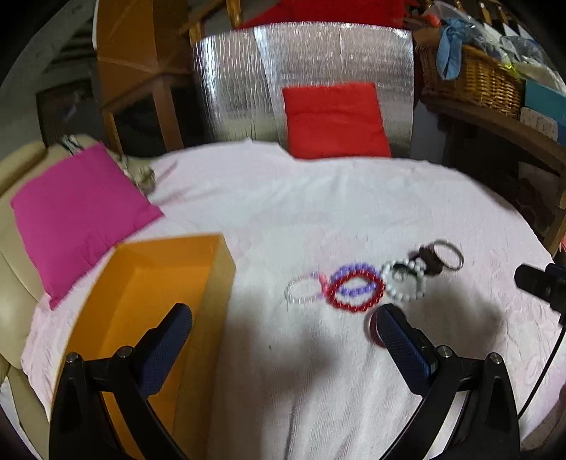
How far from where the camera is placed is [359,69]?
67.4 centimetres

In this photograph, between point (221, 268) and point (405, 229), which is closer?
point (221, 268)

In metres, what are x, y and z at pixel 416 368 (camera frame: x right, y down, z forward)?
(0.051, 0.048, 0.060)

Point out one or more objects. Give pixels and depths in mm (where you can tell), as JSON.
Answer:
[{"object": "wicker basket", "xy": [474, 78]}, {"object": "red cushion", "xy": [334, 120], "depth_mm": 725}, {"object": "open orange box", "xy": [149, 318], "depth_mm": 231}, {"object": "silver foil panel", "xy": [304, 71], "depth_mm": 719}, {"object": "red bracelet", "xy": [356, 292]}, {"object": "magenta cushion", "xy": [78, 219]}]

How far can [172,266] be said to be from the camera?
29.0 cm

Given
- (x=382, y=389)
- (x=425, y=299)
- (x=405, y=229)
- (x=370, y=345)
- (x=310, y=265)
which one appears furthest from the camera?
(x=405, y=229)

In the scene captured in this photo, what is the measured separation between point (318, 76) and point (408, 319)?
0.960m

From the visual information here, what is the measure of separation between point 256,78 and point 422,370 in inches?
41.71

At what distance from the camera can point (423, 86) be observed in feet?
2.073

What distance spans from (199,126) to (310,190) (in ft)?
2.509

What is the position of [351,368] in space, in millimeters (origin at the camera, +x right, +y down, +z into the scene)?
(65, 120, 174)

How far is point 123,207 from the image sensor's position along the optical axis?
16.24 inches

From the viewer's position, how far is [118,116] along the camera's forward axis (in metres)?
0.665

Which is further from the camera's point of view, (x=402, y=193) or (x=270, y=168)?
(x=270, y=168)

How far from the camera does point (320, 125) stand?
0.734 meters

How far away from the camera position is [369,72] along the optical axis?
0.669 meters

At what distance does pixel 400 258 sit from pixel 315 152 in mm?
570

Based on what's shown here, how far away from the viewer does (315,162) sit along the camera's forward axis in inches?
24.89
